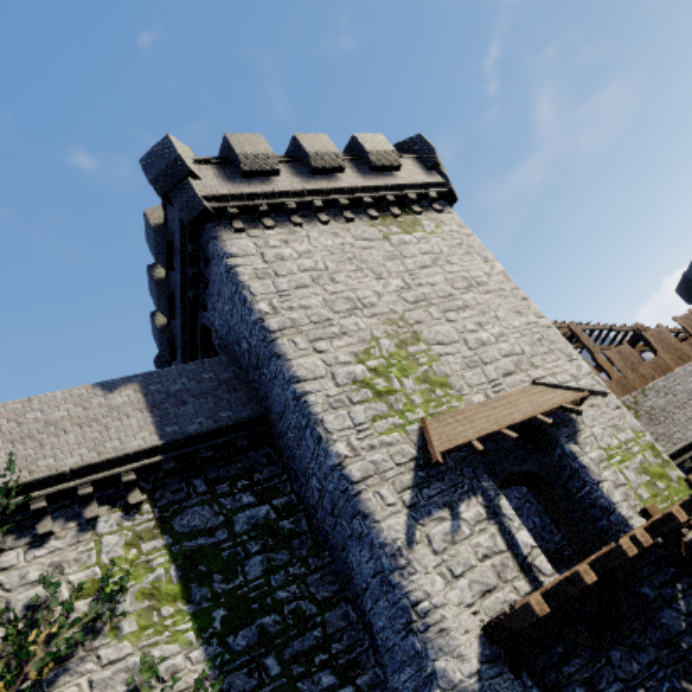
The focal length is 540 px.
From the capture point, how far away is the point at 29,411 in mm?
14727

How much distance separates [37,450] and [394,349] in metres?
9.60

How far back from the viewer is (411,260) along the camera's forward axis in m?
18.8

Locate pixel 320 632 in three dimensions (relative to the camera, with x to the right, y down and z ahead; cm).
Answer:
(-59, 705, 1285)

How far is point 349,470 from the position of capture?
12.7m

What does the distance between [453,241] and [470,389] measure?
7.09 metres

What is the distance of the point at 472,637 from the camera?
10372 mm

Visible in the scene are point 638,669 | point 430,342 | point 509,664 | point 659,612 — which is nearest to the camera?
point 509,664

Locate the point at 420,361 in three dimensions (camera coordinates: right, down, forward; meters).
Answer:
(2.21, 0.47, 15.59)

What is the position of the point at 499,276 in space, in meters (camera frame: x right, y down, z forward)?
(5.61, -2.47, 19.33)

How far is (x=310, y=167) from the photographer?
780 inches

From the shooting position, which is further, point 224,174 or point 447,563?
point 224,174

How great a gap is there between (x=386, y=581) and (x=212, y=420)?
7.04m

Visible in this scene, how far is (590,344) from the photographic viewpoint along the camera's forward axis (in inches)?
876

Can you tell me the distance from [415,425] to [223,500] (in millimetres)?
5588

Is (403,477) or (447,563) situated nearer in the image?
(447,563)

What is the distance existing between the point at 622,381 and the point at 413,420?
36.2 ft

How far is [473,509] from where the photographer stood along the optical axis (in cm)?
1263

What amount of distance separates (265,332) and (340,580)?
6.95 metres

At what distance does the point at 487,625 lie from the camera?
10296 millimetres

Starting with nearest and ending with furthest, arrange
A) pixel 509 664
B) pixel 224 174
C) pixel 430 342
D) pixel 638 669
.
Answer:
1. pixel 509 664
2. pixel 638 669
3. pixel 430 342
4. pixel 224 174

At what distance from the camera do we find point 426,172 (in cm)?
2208

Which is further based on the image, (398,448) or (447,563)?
(398,448)
